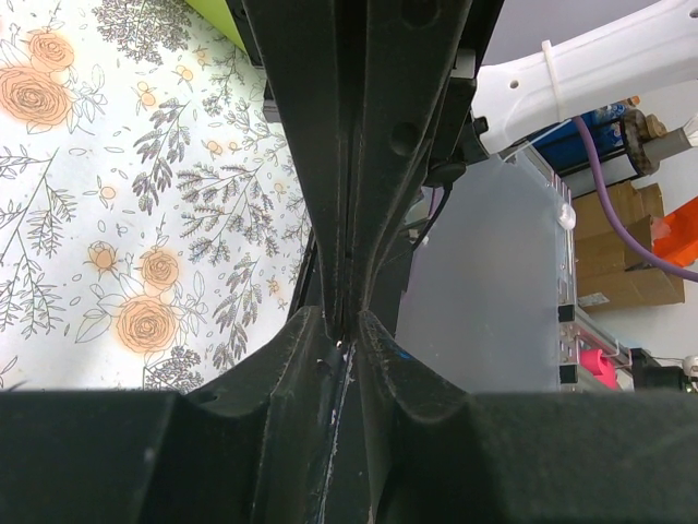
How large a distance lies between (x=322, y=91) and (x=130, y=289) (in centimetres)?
24.4

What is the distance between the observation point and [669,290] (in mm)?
1795

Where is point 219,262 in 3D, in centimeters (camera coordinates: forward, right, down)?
(34.5, -9.7, -0.3)

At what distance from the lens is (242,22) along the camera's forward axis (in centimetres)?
11.7

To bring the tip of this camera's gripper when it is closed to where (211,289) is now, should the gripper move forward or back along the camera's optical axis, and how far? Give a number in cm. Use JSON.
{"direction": "forward", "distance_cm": 18.6}

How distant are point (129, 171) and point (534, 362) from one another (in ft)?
1.970

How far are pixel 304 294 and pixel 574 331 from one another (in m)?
0.567

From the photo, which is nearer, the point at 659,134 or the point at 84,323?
the point at 84,323

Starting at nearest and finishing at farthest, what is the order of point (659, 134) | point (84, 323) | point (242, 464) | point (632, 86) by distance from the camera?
1. point (242, 464)
2. point (84, 323)
3. point (632, 86)
4. point (659, 134)

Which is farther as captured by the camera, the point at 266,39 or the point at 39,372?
the point at 39,372

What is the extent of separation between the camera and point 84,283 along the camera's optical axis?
279 millimetres

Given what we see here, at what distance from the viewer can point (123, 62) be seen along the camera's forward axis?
0.332 meters

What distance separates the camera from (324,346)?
39.5 centimetres

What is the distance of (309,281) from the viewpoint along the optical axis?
40.1 centimetres

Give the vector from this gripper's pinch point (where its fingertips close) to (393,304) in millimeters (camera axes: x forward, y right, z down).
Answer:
(317, 59, 23)

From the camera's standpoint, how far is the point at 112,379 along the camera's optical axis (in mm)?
277

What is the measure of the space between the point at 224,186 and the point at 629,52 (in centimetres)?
33.0

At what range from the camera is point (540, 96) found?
0.347 m

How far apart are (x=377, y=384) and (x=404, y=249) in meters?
0.424

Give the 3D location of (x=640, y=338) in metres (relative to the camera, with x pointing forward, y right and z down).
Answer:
(1.945, 1.381, 0.335)

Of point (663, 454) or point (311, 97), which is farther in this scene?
point (311, 97)

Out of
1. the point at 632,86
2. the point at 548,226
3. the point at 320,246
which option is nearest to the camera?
the point at 320,246

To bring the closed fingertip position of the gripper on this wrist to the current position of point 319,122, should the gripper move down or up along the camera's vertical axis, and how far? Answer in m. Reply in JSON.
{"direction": "up", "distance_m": 0.056}

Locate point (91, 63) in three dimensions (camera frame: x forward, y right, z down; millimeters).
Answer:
(315, -186, -151)

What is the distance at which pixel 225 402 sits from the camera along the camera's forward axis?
2.75 inches

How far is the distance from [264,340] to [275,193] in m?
0.135

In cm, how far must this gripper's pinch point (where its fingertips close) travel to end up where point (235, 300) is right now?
21.5
